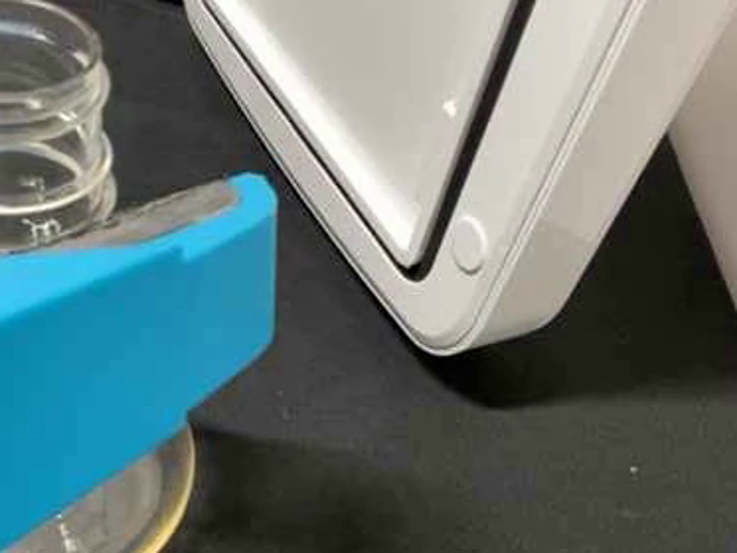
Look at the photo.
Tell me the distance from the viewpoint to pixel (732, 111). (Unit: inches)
15.0 in

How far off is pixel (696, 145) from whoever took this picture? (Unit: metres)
0.403 m

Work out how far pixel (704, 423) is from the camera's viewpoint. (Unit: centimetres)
28.9 cm

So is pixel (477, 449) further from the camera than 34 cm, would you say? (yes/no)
No

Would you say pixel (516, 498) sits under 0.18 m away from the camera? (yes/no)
No

